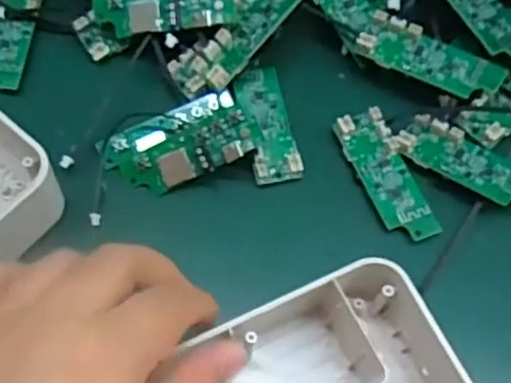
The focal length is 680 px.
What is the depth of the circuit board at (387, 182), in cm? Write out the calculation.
Opposite edges: (353, 115), (418, 242)
Actual span ≈ 6.8 cm
Span in pixels = sqrt((418 - 353)^2 + (242 - 115)^2) = 143 px
Depth = focal length * actual span / span in pixels = 680 * 6.8 / 143 = 32.3 cm
